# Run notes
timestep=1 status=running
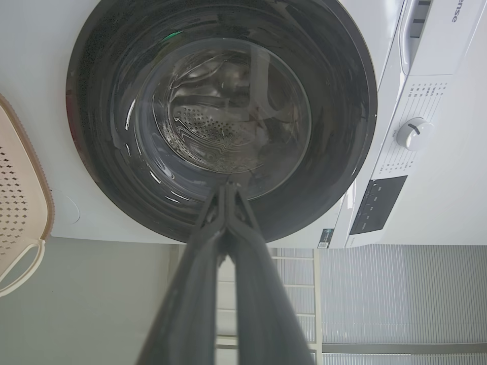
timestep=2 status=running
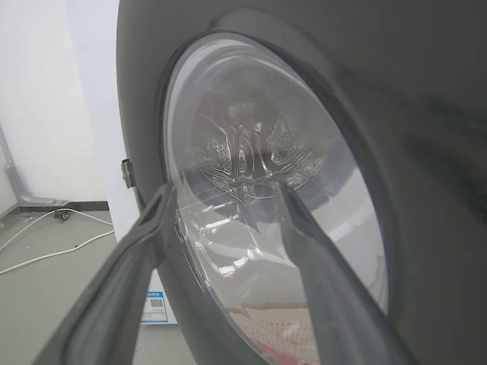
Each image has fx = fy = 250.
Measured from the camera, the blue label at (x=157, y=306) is 58.6 cm away.
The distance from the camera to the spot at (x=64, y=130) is 95.7 cm.
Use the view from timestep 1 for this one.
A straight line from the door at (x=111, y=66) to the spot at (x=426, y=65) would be 48.4 cm long.
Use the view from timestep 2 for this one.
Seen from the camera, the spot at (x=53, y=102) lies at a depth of 90.5 cm.
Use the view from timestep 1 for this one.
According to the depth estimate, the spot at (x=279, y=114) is 44.8 cm from the camera.
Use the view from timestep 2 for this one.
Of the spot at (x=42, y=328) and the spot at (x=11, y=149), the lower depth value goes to the spot at (x=42, y=328).
